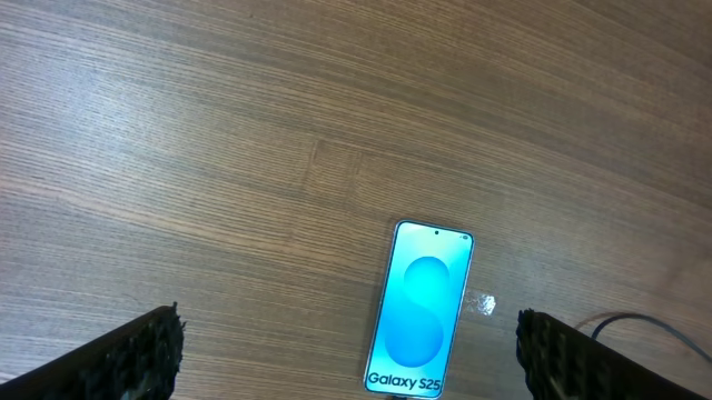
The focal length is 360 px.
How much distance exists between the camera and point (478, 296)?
321mm

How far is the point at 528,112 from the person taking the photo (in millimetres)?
323

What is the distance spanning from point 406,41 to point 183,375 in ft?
1.052

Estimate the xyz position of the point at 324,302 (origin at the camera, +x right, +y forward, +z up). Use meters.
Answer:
(-0.027, 0.294, -0.083)

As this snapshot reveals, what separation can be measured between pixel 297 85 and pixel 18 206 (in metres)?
0.216

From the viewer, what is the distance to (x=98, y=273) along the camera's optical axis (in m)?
0.262

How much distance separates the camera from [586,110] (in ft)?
1.099

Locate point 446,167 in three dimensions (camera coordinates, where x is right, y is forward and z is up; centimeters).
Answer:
(7.7, 31.0, 2.9)

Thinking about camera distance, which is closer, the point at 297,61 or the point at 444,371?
the point at 297,61

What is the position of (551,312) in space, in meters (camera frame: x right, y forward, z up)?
(0.183, 0.336, -0.105)

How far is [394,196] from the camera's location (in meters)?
0.303

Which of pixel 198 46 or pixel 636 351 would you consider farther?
pixel 636 351

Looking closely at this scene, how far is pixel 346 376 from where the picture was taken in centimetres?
30.1

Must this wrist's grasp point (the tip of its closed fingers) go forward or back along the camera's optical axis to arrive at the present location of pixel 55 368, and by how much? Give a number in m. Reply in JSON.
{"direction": "back", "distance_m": 0.034}

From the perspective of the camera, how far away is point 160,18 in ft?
0.865

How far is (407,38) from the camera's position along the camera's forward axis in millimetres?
299

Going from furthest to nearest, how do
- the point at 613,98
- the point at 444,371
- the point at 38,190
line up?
the point at 613,98 → the point at 444,371 → the point at 38,190

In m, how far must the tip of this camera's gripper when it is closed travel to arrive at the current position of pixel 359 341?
0.223

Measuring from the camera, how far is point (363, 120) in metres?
0.295

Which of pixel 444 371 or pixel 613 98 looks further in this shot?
pixel 613 98

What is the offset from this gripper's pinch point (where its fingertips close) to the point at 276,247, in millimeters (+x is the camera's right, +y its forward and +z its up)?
(-63, 190, -3)

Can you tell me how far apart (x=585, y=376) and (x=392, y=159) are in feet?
0.788

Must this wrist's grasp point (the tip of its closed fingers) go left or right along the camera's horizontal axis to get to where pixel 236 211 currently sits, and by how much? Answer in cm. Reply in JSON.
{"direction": "left", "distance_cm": 9.2}

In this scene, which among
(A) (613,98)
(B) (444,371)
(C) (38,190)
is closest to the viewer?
(C) (38,190)

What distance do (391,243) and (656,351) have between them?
305 millimetres

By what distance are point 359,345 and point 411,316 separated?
0.049 m

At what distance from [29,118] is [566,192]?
43.6 cm
